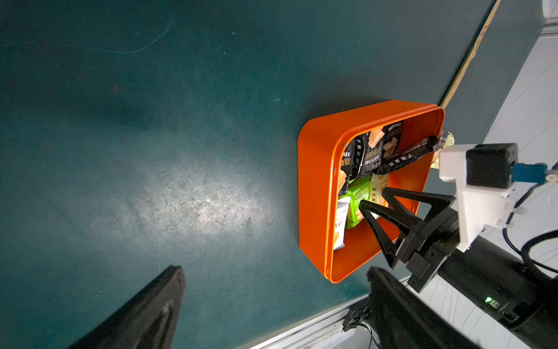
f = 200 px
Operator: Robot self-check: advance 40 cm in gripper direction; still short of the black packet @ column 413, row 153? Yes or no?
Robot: No
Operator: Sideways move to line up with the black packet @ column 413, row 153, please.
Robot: Right 17.0 cm
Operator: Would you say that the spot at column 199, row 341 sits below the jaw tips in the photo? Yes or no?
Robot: Yes
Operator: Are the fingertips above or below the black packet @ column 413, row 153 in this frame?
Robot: Below
